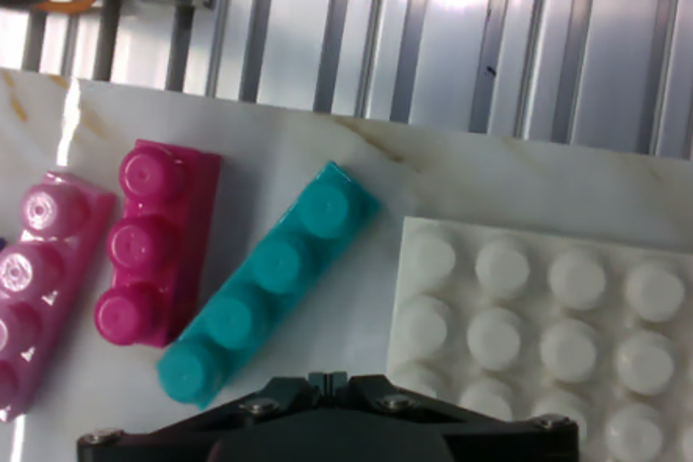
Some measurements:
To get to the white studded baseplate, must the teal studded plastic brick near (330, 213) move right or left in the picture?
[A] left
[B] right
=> B
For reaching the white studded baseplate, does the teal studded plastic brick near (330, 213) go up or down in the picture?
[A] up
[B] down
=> B
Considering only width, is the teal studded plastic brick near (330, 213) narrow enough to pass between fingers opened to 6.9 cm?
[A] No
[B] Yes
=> B
